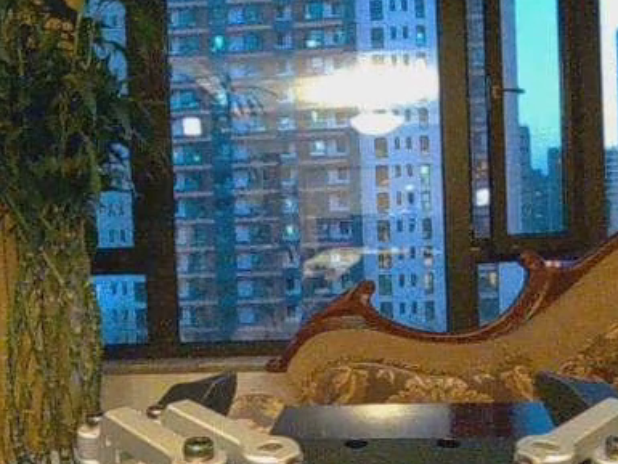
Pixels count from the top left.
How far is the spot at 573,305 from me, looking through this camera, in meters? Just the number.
1.97
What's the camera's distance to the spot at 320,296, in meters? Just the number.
2.85
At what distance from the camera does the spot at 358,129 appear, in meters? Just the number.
2.83
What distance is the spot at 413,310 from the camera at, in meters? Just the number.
2.84
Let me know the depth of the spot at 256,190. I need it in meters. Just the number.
2.87
